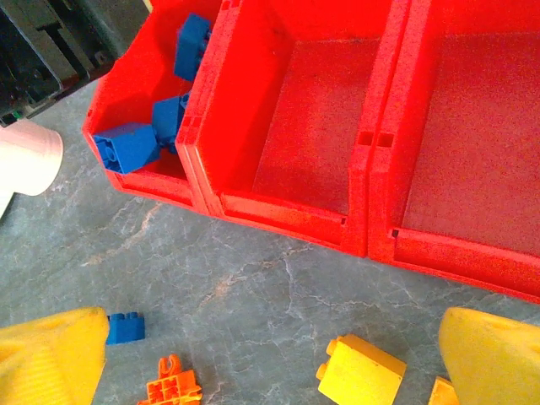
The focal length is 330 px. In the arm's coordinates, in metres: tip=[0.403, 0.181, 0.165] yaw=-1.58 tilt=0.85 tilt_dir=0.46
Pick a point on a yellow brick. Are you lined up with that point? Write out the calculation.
Yellow brick: pixel (363, 375)
Going straight down, the gripper lands at: (376, 306)
Gap right in the image ≈ -0.004 m
Gap up in the image ≈ -0.036 m
Image right, in the arm's axes = (cos(yaw), sin(yaw)) = (cos(-1.58), sin(-1.58)) = (-0.009, -1.000)
Image up, in the arm's axes = (-sin(yaw), cos(yaw)) = (1.000, -0.009)
Move = gap right × image right + gap up × image up = -0.004 × (-0.009, -1.000) + (-0.036) × (1.000, -0.009) = (-0.036, 0.004) m
Goal = tip + move = (0.403, 0.181) + (-0.036, 0.004) = (0.367, 0.185) m
Distance to move = √((-0.036)² + 0.004²) = 0.036 m
Lined up (within 0.02 m)? 0.036 ≥ 0.02, so no
